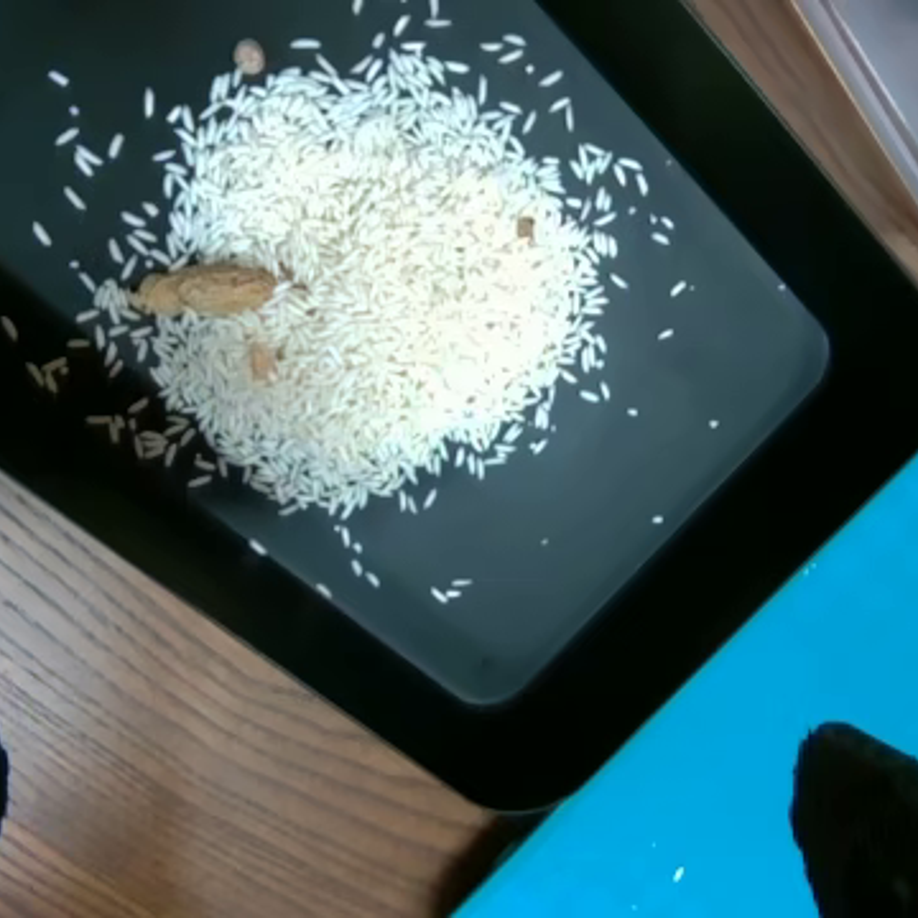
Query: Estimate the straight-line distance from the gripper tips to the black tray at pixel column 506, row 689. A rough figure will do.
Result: 19 cm
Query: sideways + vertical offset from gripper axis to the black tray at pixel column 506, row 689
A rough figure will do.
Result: right 4 cm, down 12 cm
